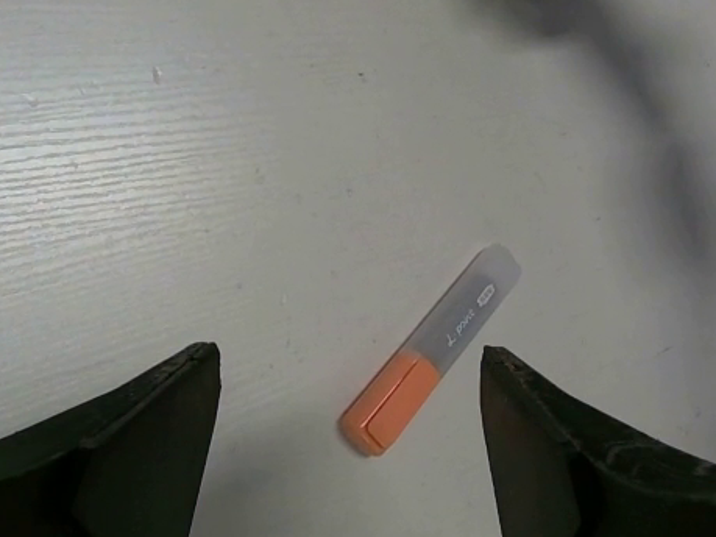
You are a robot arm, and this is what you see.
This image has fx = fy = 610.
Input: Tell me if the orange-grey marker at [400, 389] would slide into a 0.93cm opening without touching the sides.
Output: Nope.
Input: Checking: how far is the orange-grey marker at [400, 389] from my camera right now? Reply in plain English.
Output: Somewhere near 26.2cm.
